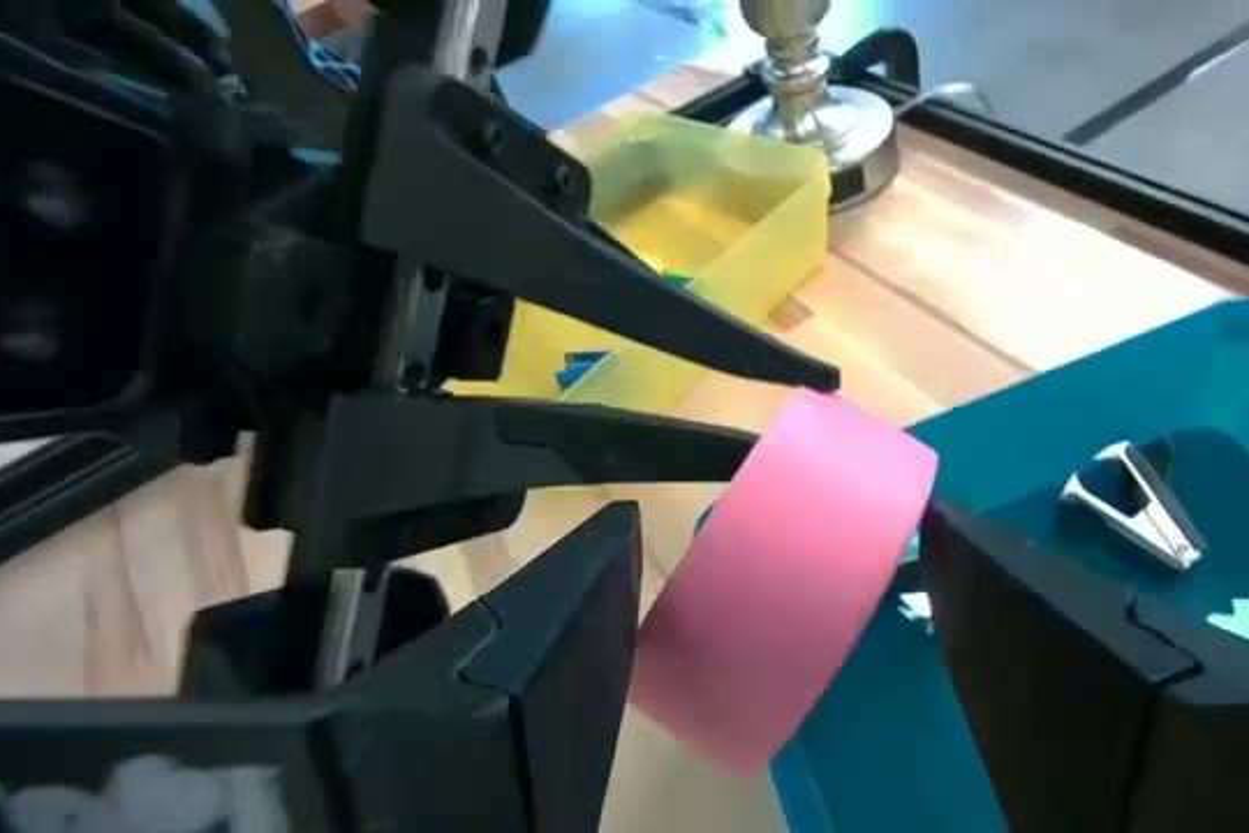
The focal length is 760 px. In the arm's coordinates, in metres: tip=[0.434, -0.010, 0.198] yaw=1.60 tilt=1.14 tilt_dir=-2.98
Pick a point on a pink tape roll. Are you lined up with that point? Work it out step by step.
Pink tape roll: pixel (789, 565)
Spot straight below the gripper: (798, 540)
Offset right in the image ≈ 0.000 m
Offset up in the image ≈ -0.007 m
Image right, in the arm's axes = (cos(yaw), sin(yaw)) = (cos(1.60), sin(1.60)) = (-0.029, 1.000)
Image up, in the arm's axes = (-sin(yaw), cos(yaw)) = (-1.000, -0.029)
Move = offset right × image right + offset up × image up = 0.000 × (-0.029, 1.000) + (-0.007) × (-1.000, -0.029) = (0.007, 0.000) m
Goal = tip + move = (0.434, -0.010) + (0.007, 0.000) = (0.441, -0.010) m
Length of the move = √(0.007² + 0.000²) = 0.007 m
Lined up (within 0.02 m)? 0.007 < 0.02, so yes
